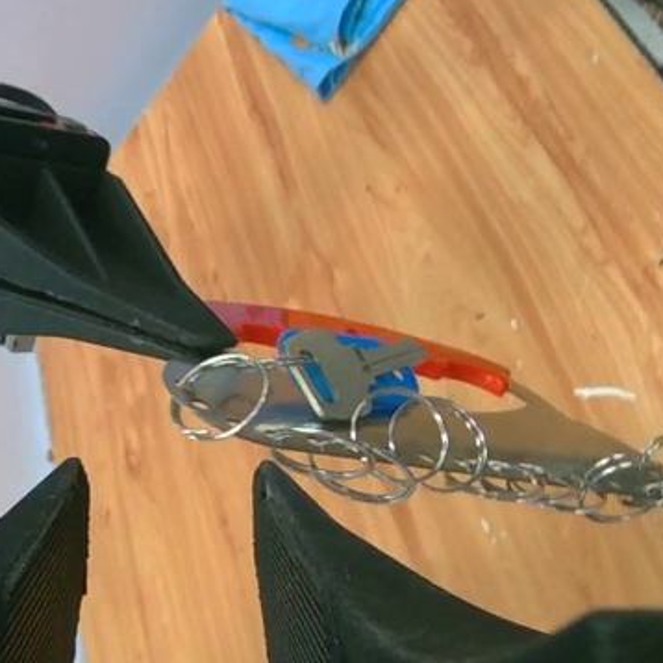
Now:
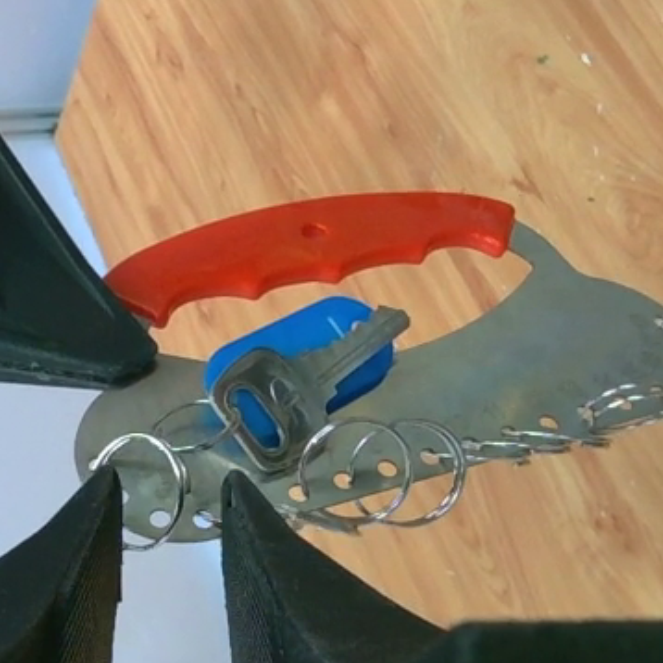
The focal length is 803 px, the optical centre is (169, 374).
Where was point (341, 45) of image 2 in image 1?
[315, 262]
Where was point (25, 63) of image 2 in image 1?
hidden
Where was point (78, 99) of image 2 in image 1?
hidden
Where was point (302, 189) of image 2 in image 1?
hidden
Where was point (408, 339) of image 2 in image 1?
hidden
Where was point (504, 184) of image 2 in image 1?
hidden
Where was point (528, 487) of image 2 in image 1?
out of view
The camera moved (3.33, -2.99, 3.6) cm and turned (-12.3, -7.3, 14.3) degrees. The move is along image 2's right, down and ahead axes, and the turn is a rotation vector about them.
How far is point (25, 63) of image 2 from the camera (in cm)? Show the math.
Same point in image 1: hidden, so can't triangulate
Depth by eye ≈ 96.9 cm
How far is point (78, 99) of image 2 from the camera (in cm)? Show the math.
Same point in image 1: hidden, so can't triangulate
Depth by eye ≈ 94.8 cm
